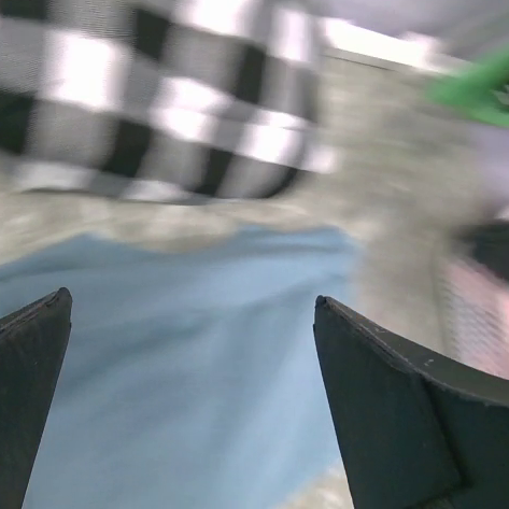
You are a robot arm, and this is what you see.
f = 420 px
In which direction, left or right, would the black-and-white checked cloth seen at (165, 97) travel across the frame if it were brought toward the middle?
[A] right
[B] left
A
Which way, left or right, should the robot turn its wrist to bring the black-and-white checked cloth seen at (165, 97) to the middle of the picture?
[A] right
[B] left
B
